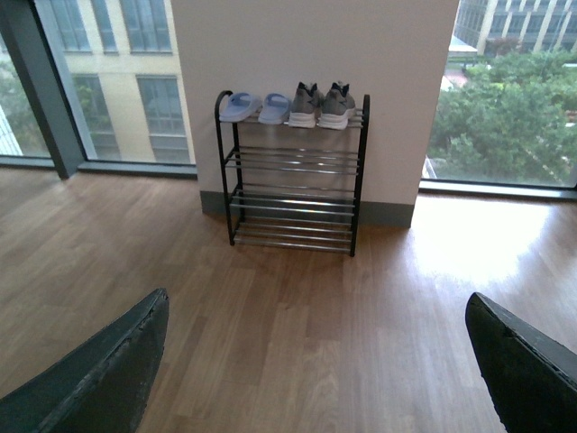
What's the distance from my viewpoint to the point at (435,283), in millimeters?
1301 millimeters
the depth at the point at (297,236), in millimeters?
1480 millimeters
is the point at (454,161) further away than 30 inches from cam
yes
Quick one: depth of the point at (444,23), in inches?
43.4 inches
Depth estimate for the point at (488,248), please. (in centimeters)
147.5 centimeters
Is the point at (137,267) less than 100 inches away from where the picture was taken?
yes
